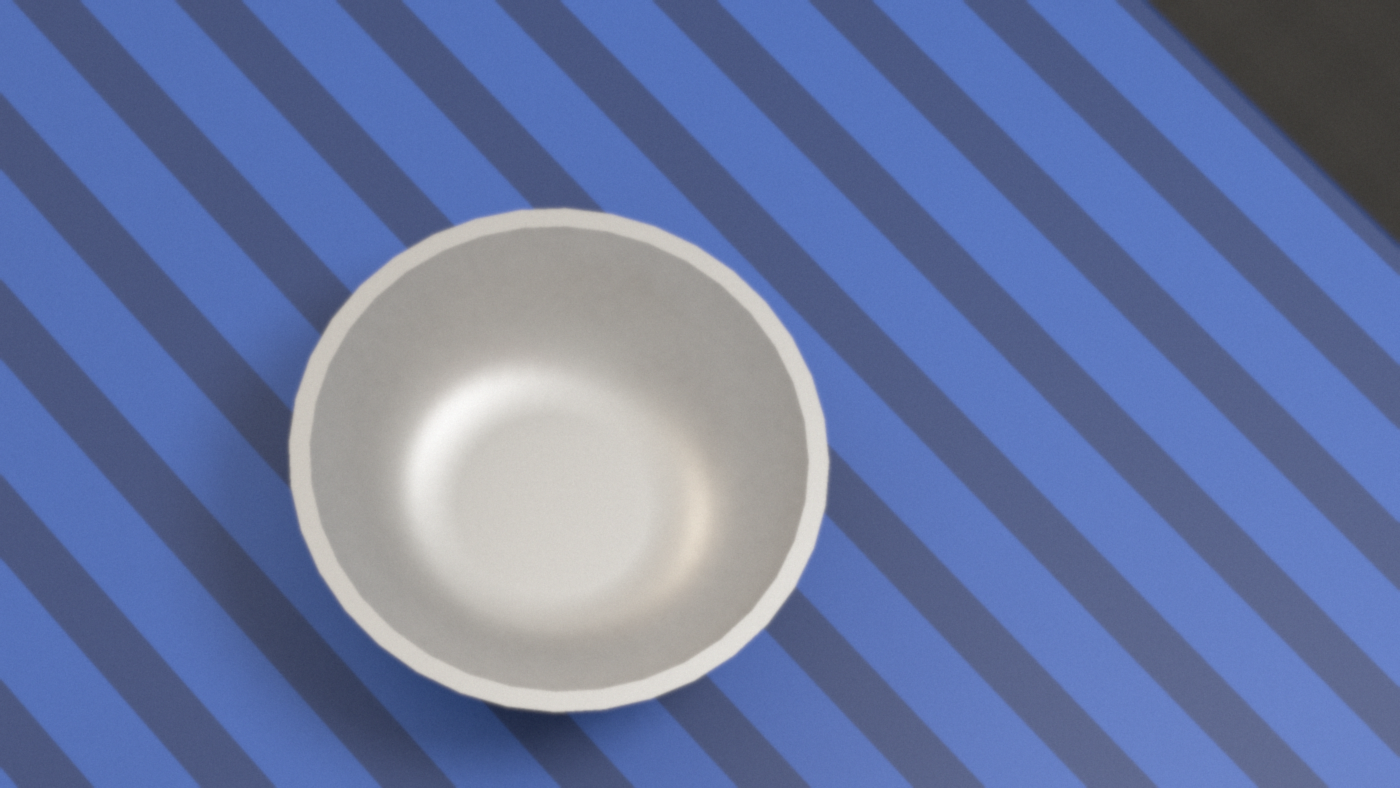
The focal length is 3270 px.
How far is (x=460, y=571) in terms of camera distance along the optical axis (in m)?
0.50

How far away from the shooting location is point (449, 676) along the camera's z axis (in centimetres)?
47.3

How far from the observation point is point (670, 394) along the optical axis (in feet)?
1.69

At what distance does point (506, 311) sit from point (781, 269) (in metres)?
0.05

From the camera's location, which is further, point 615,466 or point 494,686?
point 615,466

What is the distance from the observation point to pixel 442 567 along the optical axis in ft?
1.65

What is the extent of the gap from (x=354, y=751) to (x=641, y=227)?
0.09 metres

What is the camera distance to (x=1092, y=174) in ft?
1.78

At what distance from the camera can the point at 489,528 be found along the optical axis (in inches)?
19.91

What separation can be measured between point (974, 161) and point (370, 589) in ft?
0.42

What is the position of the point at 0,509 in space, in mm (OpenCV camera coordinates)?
(-108, 18, 504)

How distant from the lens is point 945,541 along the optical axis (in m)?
0.52

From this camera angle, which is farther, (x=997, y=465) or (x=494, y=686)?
(x=997, y=465)

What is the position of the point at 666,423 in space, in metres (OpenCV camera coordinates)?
(-0.005, 0.005, 0.514)

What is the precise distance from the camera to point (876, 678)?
19.94 inches

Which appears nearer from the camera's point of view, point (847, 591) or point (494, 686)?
point (494, 686)

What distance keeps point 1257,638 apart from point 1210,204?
0.08m

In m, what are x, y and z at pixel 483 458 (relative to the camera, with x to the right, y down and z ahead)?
(-0.034, 0.010, 0.510)

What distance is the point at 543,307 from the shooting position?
20.17 inches

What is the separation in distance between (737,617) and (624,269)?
0.06 meters

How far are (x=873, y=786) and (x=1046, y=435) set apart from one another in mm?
66
